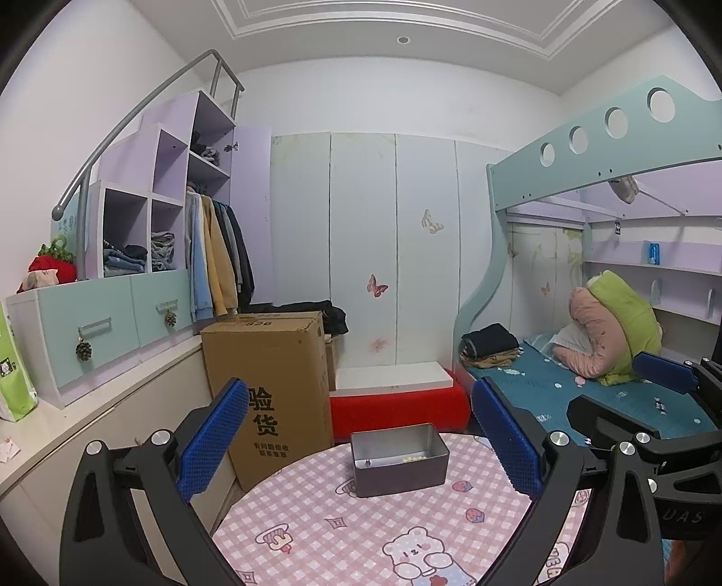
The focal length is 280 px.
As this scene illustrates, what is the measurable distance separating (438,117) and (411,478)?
1959 mm

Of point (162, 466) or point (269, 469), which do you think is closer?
point (162, 466)

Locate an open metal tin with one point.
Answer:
[400, 460]

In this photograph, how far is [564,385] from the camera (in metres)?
1.102

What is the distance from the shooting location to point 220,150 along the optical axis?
54.62 inches

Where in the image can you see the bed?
(609,397)

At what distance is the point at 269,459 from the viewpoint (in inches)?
39.75

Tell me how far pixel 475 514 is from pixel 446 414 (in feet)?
3.979

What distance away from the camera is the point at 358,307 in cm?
168.3

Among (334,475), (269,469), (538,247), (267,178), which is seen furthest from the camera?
(538,247)

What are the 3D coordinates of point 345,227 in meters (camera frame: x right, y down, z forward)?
(-0.100, -0.439, 1.608)

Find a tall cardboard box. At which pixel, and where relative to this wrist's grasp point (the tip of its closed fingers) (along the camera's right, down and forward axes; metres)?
(271,383), offset (-0.335, 0.265, 0.826)

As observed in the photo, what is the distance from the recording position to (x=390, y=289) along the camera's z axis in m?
1.676

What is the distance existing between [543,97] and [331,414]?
2.891 m

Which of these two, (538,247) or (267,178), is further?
(538,247)

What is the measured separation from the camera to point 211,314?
1.061 meters

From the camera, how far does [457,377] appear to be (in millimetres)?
1675

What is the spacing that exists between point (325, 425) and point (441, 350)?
3.168 feet

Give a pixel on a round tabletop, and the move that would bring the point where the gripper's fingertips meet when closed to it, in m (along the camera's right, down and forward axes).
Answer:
[316,519], offset (-0.066, 0.275, 0.175)

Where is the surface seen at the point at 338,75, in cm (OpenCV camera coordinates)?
(-16.6, -156.6, 144.8)

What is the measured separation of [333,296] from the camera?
65.53 inches
